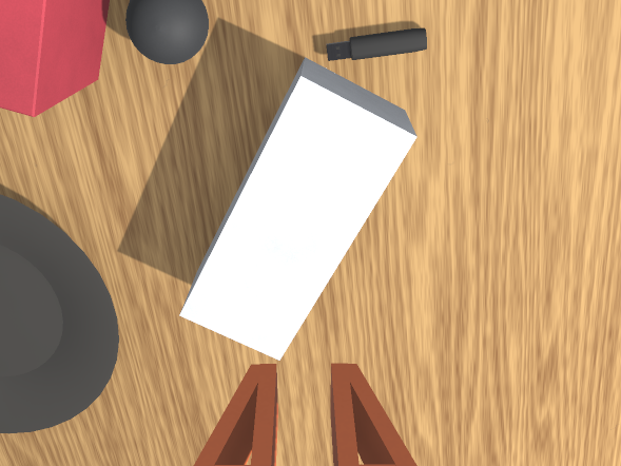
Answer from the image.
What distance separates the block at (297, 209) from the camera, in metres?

0.311 m

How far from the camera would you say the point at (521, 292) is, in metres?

0.386 m

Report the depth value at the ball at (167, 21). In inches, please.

11.3 in

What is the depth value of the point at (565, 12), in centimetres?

31.9 cm

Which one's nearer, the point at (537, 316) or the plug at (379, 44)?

the plug at (379, 44)

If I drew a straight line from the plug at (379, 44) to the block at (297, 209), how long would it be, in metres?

0.092 m

